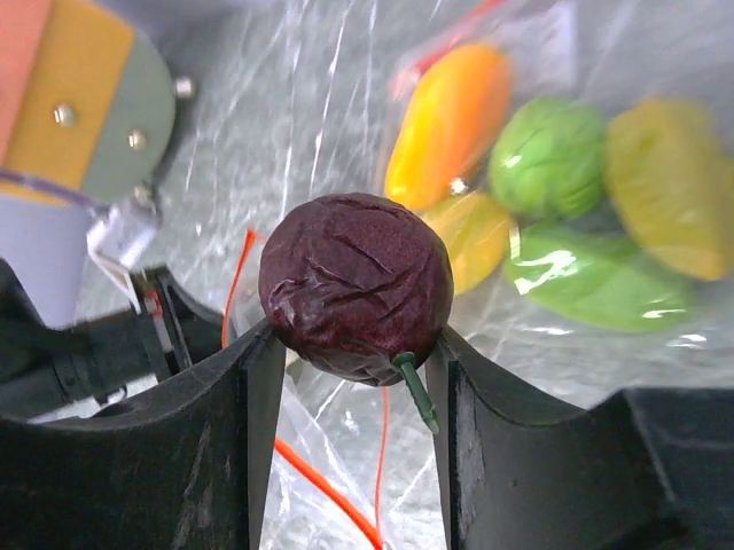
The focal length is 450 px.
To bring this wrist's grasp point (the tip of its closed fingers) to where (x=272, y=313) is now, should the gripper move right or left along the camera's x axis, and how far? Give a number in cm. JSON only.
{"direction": "left", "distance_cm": 2.5}

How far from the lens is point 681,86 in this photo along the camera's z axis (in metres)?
0.260

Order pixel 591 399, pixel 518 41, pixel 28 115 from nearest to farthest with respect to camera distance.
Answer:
pixel 591 399 < pixel 518 41 < pixel 28 115

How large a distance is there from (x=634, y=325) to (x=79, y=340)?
345mm

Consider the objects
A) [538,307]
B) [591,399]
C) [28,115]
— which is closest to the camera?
[591,399]

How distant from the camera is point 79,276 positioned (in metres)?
0.770

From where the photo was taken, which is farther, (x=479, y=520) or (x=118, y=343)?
(x=118, y=343)

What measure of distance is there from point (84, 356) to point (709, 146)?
0.390 m

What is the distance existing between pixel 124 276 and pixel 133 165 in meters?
0.298

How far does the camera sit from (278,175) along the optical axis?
46.6 centimetres

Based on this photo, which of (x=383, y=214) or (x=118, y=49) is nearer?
(x=383, y=214)

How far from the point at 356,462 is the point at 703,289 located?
0.275 meters

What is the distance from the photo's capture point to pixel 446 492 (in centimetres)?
10.5

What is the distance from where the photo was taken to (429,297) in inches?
4.80

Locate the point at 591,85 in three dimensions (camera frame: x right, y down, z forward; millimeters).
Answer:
(140, -121, 290)

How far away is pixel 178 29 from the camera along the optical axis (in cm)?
62.0

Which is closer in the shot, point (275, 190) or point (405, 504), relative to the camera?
point (405, 504)

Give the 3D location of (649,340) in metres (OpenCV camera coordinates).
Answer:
(0.157, 0.040, 0.256)

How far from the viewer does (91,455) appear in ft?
0.152

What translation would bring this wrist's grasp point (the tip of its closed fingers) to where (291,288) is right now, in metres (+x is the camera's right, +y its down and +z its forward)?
(-0.019, -0.012, -0.029)

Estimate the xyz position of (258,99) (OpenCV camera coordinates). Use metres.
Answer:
(-0.130, -0.192, 0.500)

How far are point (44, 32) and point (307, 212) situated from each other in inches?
18.58

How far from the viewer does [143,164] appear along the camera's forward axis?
1.881ft

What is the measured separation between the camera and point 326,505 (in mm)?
383

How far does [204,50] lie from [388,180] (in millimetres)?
421

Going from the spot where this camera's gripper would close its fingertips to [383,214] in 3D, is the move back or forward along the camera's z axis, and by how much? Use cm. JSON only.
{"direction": "back", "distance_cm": 2.3}

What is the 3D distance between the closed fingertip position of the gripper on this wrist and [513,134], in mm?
162
